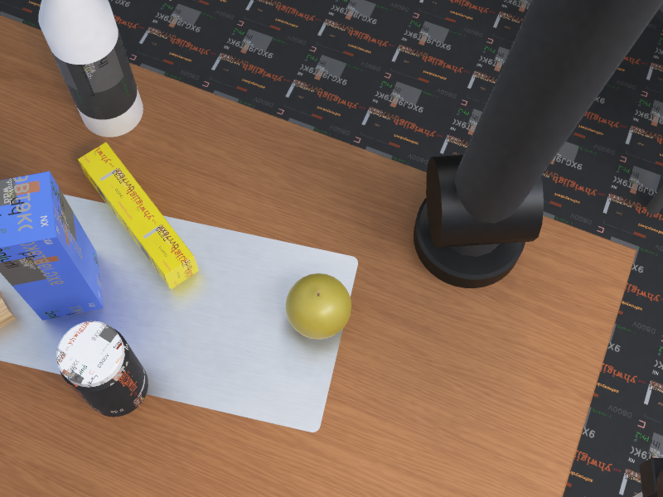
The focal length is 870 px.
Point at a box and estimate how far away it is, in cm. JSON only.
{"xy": [46, 248], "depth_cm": 82.2}
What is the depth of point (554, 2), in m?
0.539
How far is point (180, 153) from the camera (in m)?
1.065
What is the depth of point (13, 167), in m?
1.054
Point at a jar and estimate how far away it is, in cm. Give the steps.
Location: (102, 369)
Edges: (78, 393), (127, 343)
Size in pixels = √((127 - 78)² + (393 - 343)²) = 70 px
Physical size ≈ 6.5 cm
Distance = focal length · physical size / size in pixels = 870 · 6.5 / 70 = 80.8 cm
